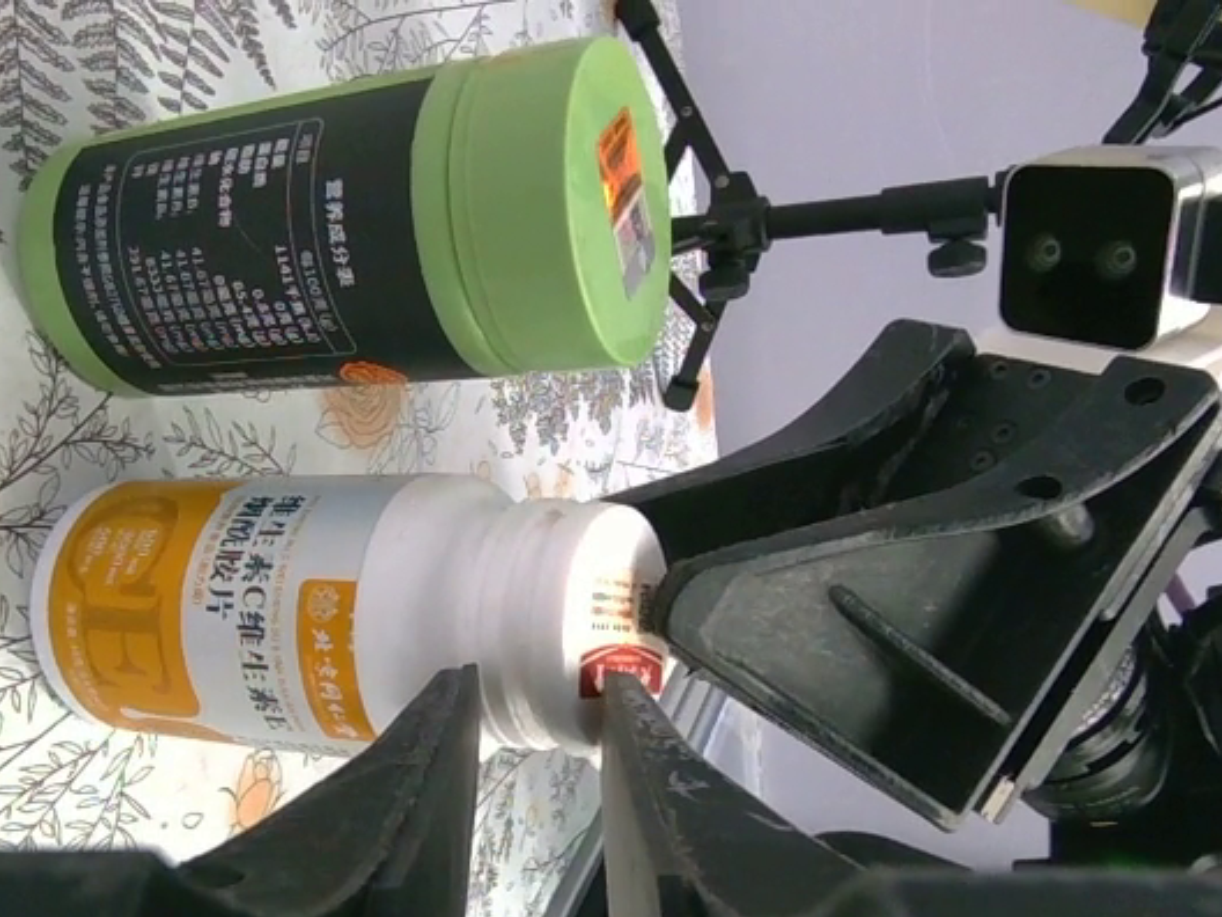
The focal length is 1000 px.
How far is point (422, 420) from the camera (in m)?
0.306
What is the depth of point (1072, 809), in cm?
27.1
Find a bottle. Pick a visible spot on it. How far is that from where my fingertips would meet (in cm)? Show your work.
Where the fingertips would meet: at (533, 692), depth ≈ 14.9 cm
Bottle: at (253, 607), depth ≈ 16.0 cm
Forward = object depth − fingertip depth = 16.0 − 14.9 = 1.1 cm
Right of the fingertips ≈ -4.5 cm
Down from the fingertips ≈ -1.2 cm
Distance = √(forward² + right² + down²) = √(1.1² + (-4.5)² + (-1.2)²) = 4.8 cm
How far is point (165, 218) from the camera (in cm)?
16.1
